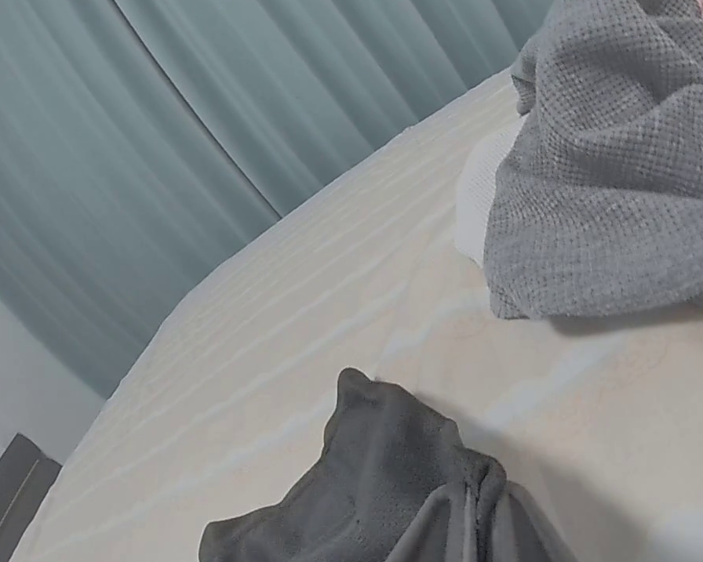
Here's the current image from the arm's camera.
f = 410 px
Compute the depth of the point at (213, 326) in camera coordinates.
~25.1 inches
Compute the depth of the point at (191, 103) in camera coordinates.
~53.0 inches
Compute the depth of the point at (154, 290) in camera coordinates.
~70.1 inches
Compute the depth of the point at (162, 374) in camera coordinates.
~25.6 inches
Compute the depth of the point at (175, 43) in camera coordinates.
~49.2 inches
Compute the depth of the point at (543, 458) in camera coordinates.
~4.4 inches
